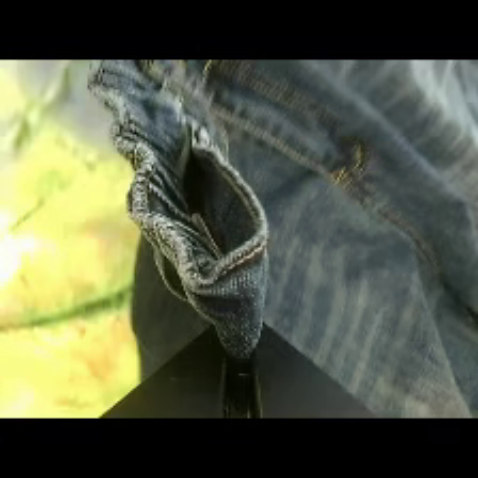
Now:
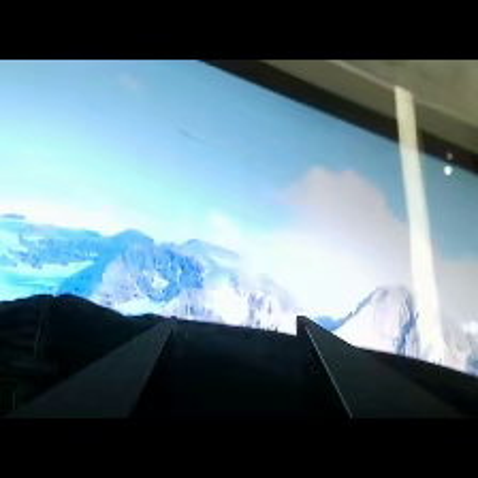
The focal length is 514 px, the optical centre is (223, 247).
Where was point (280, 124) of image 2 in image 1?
out of view
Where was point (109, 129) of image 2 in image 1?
out of view
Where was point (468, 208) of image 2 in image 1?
out of view
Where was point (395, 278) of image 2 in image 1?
out of view
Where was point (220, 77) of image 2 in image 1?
out of view
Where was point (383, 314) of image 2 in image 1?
out of view
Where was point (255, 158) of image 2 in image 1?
out of view
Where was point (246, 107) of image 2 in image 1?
out of view
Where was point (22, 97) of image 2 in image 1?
out of view
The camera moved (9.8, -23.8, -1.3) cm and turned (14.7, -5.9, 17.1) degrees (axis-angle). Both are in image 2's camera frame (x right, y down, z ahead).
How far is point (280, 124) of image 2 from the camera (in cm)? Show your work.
In image 1: out of view, so can't triangulate
Depth by eye ~ 59.1 cm
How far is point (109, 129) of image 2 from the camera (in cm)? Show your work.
In image 1: out of view, so can't triangulate
Depth by eye ~ 50.2 cm
